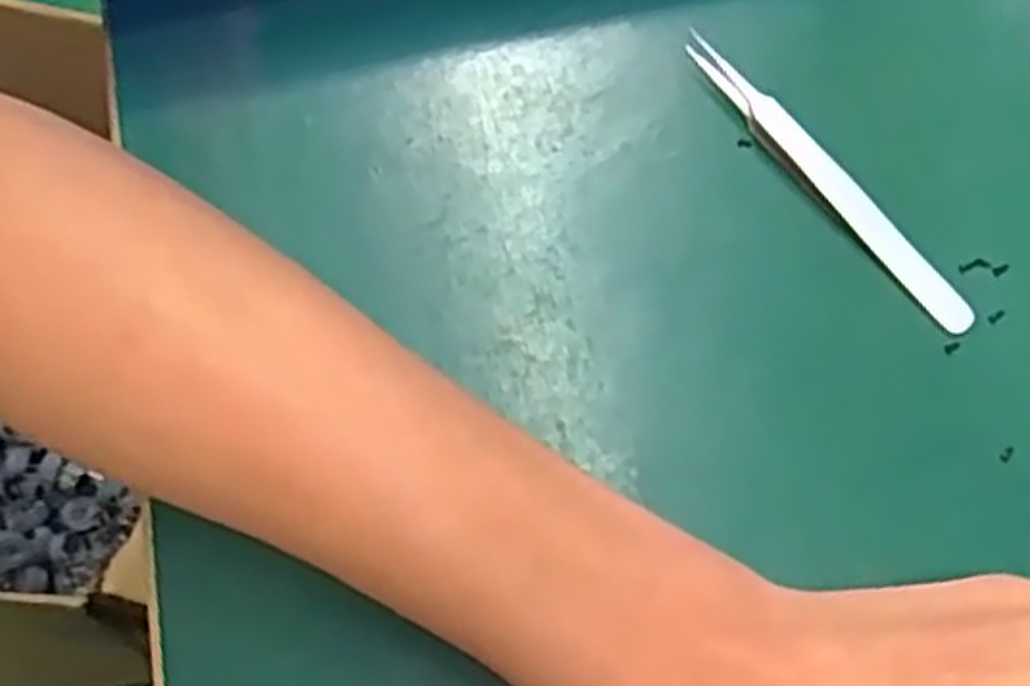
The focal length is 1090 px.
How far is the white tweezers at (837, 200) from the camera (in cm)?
30.8
